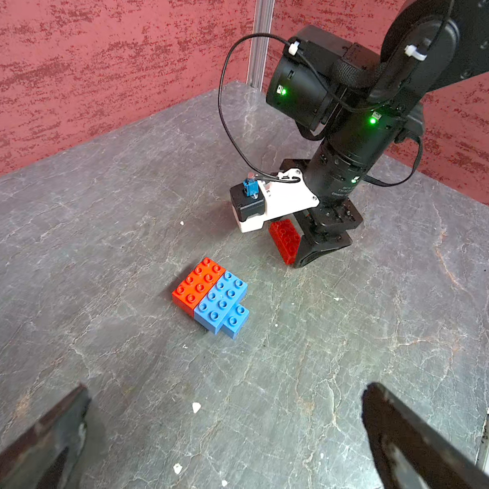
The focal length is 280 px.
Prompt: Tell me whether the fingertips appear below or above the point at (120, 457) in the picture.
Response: In the picture, the fingertips are above the point at (120, 457).

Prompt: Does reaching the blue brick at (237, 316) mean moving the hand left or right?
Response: From what I can see, right.

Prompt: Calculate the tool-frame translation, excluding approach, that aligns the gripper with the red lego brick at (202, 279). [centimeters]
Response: It's 3.0 cm to the left and 9.6 cm down in the gripper's frame.

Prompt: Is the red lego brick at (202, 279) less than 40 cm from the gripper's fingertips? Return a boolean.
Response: true

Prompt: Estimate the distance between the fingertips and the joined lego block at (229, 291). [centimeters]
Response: Approximately 22.1 cm.

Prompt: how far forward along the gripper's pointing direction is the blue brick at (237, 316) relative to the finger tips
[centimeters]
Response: Approx. 18.7 cm.

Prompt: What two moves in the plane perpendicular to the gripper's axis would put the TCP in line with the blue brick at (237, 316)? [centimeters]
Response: The in-plane displacement from the gripper axis to the blue brick at (237, 316) amounts to 1.1 cm to the right and 12.9 cm down.

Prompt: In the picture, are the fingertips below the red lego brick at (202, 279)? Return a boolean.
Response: True.

